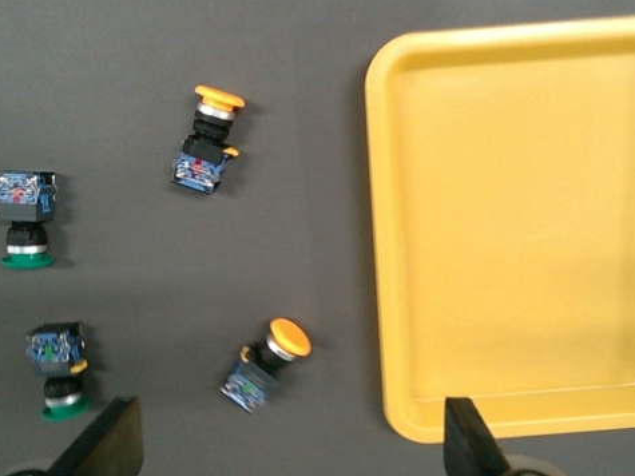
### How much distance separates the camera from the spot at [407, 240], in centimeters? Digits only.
43.4

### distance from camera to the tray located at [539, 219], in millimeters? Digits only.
431

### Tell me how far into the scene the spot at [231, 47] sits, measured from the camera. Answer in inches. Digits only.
16.0

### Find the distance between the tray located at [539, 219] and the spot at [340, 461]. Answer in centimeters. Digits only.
28.2

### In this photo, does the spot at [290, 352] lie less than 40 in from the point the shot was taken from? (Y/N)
Y

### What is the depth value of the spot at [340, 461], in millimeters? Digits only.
483

